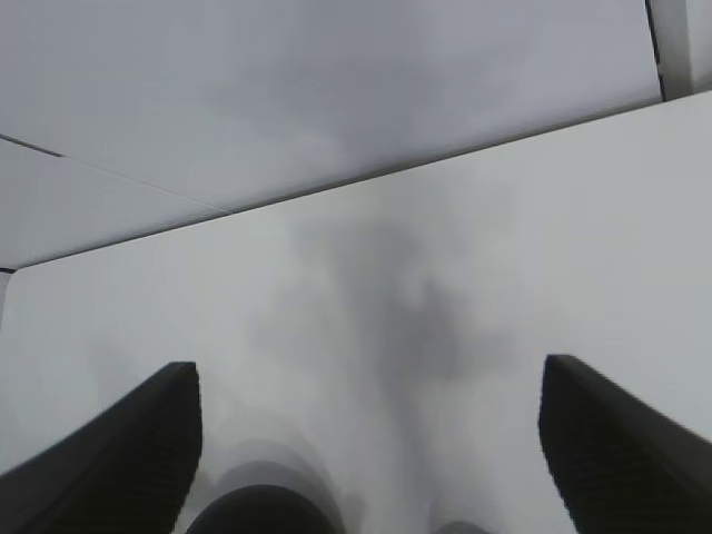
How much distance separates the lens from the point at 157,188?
1.538 ft

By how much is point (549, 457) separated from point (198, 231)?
19.16 inches

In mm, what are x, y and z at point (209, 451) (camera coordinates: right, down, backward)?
(-124, 172, -475)

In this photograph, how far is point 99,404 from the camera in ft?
1.813

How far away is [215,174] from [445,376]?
240 mm

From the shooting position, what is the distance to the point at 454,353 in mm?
394

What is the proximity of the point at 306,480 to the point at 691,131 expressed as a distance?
0.359 m

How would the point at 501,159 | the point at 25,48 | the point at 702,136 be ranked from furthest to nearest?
the point at 501,159 > the point at 702,136 > the point at 25,48

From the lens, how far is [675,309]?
1.086 ft

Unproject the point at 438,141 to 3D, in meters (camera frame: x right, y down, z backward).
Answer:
(0.063, -0.081, -0.427)

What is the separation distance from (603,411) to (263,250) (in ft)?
1.439

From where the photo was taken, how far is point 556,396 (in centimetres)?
11.0

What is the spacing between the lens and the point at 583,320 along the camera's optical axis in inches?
14.00

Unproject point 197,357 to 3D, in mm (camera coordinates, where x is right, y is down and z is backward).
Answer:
(-145, 100, -510)

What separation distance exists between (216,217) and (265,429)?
0.214 meters

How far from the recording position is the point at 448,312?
0.404 meters

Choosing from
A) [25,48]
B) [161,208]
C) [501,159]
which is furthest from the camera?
[161,208]

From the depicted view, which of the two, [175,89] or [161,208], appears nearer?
[175,89]

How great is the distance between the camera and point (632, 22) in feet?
1.002

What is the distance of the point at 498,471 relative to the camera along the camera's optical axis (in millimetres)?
357

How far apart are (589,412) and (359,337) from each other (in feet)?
1.128

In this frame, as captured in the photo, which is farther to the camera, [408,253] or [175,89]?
[408,253]

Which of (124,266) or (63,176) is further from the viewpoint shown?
(124,266)
